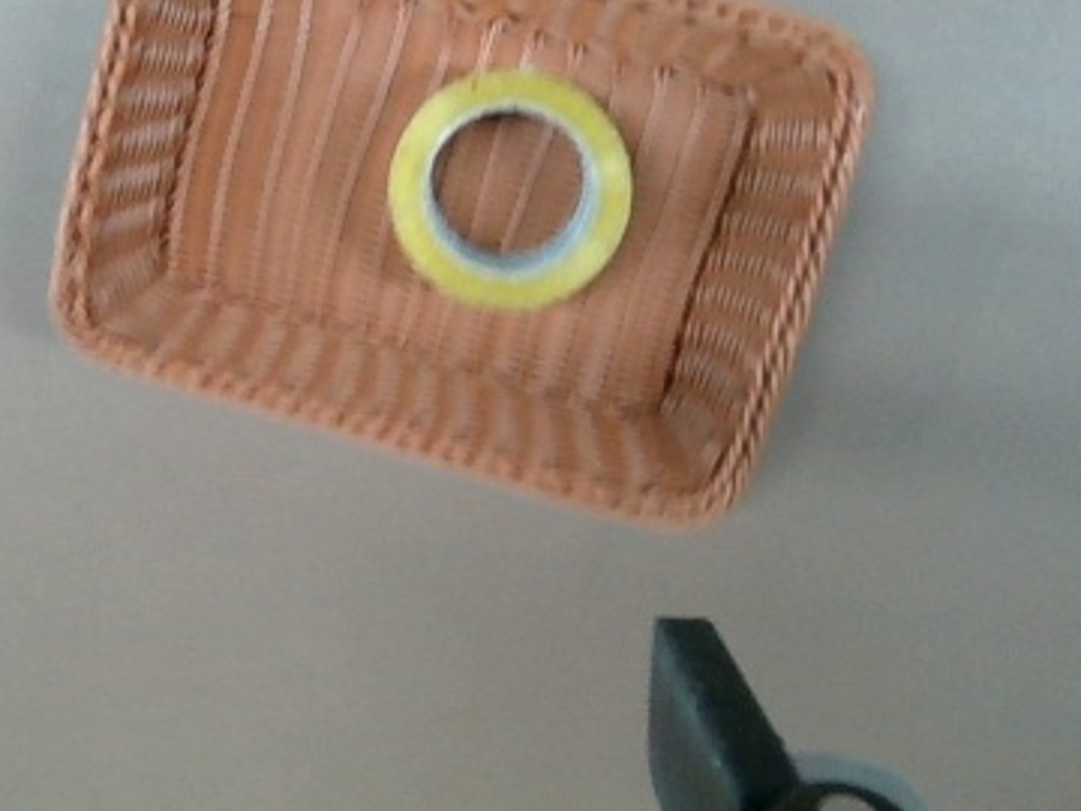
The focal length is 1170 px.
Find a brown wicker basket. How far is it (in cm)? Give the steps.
Position in the image: (292, 16)
Opposite edges: (94, 87), (812, 294)
Apparent size = √((812 − 94)² + (294 − 87)²) = 747 px
True size ≈ 34.4 cm
Depth = focal length × true size ÷ apparent size = 1170 × 34.4 ÷ 747 = 53.9 cm
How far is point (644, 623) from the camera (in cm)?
62.6
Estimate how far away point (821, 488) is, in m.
0.61
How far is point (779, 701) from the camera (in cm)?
62.8
